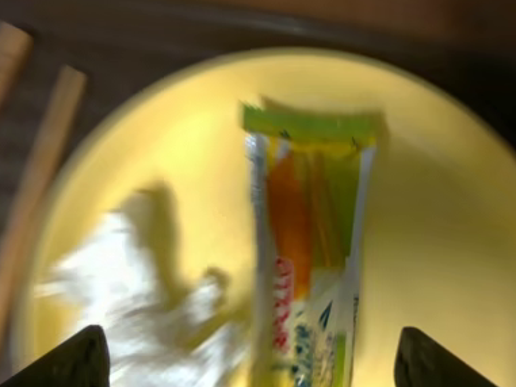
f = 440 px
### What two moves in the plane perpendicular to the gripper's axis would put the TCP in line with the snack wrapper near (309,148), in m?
0.022 m right and 0.024 m up.

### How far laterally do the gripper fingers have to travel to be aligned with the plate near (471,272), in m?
0.077 m right.

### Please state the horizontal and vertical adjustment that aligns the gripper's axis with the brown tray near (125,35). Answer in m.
0.054 m left and 0.059 m up.

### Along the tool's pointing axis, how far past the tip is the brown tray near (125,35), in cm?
13.4 cm.

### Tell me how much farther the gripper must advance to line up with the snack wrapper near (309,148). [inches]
3.2 in.

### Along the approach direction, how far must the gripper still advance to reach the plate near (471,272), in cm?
5.6 cm.

